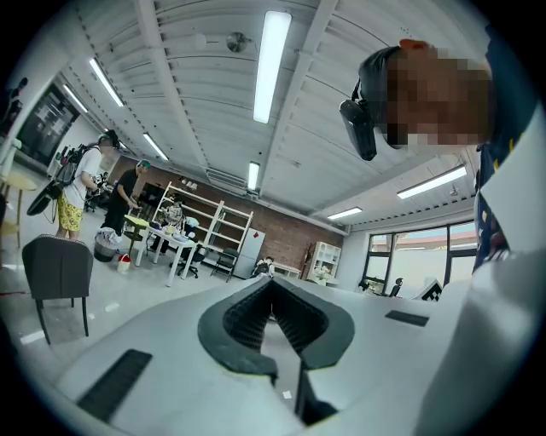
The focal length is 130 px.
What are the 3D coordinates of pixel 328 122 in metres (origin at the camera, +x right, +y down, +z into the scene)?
(0.792, -1.289, 1.469)

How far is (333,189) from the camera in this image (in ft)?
9.81

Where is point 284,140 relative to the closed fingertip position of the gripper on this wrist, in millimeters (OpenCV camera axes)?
(217, -1382, 1974)

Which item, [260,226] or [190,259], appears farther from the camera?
[260,226]

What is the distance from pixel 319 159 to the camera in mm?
2248

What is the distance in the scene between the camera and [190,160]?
3.63m

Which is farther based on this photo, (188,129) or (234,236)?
(234,236)

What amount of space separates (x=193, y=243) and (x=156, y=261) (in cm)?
104.1

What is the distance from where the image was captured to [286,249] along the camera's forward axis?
15.536ft

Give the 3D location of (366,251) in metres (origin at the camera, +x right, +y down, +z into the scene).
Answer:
(3.393, 1.329, 3.911)

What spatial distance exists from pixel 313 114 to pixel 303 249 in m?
4.42

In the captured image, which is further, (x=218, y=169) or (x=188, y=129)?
(x=218, y=169)

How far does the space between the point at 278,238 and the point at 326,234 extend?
208.7 centimetres

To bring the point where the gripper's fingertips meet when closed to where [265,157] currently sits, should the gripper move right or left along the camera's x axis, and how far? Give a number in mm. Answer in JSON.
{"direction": "left", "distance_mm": 143}

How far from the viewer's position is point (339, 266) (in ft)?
15.62

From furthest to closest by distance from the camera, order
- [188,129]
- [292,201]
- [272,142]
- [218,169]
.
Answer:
1. [292,201]
2. [218,169]
3. [188,129]
4. [272,142]

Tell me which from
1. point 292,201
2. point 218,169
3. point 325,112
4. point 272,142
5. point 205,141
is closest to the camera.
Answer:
point 325,112

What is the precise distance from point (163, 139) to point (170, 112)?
143.3 cm

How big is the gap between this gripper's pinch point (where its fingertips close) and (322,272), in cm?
156.1

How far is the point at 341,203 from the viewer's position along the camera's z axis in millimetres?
3119

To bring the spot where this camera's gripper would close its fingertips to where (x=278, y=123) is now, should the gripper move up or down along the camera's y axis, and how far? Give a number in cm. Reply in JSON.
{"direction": "up", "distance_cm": 133.6}

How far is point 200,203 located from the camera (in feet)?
13.65

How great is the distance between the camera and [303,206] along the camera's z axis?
4.58 meters

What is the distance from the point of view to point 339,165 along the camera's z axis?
2.18 meters

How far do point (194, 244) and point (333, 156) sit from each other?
3.02 meters

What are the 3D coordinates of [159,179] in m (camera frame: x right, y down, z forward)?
(-4.281, -1.355, 3.869)

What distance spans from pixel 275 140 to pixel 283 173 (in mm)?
1220
